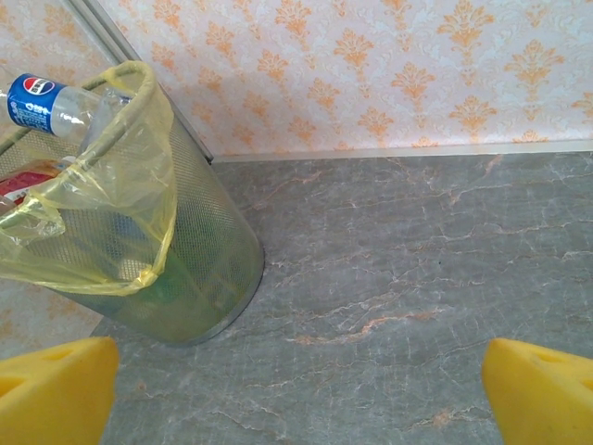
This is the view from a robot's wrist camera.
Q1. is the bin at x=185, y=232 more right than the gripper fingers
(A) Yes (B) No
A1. B

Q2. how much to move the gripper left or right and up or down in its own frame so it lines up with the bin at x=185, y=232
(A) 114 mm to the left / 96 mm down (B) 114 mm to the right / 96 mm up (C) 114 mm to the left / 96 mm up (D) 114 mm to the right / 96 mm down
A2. A

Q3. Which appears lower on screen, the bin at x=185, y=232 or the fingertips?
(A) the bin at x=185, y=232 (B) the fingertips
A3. B

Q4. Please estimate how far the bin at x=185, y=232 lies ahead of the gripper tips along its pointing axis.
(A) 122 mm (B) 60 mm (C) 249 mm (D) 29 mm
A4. C

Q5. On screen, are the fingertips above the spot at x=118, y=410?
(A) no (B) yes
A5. B

